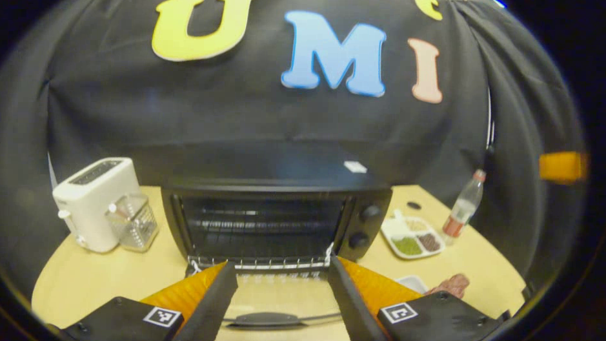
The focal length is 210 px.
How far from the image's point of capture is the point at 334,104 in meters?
0.58

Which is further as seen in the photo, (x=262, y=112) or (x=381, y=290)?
(x=262, y=112)

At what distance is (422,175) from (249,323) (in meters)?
0.82

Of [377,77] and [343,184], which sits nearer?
[343,184]

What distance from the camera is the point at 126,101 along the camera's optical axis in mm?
417

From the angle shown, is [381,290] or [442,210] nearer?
[381,290]

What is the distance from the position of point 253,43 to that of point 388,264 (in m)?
0.70

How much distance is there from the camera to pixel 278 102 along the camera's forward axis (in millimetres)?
546

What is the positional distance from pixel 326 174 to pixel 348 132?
345 mm

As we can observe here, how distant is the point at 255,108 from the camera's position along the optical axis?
1.761ft

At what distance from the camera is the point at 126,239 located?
0.29 metres

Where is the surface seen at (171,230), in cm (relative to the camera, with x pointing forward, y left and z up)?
(25.8, 19.9, -10.6)

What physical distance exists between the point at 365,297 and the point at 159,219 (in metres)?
0.52

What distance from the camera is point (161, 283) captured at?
9.81 inches

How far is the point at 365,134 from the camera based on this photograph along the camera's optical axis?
0.64 m

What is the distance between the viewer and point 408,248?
39.3cm

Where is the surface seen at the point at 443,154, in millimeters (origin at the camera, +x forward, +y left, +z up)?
(740, -613, 82)
